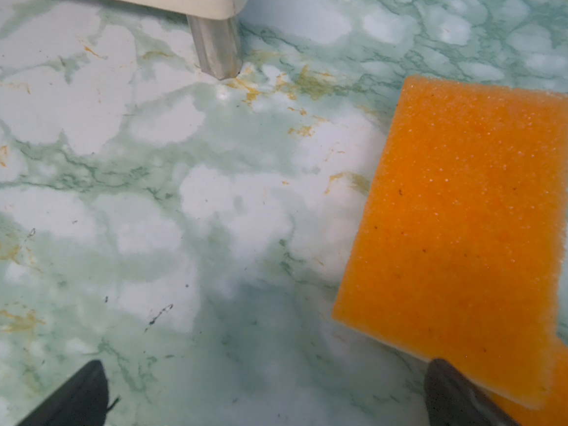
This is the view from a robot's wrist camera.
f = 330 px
> teleop check: sideways distance from claw to the bright-orange rectangular sponge @ 453,263? Report lengths in cm.
right: 7.2
> From the fingertips, how far forward (along the gripper axis) is the bright-orange rectangular sponge @ 453,263? Report lengths in cm.
3.7
> how much up/down does the arm need to go, in the tool frame, to face the bright-orange rectangular sponge @ 453,263 straight on
Report lengths in cm.
up: 0.7
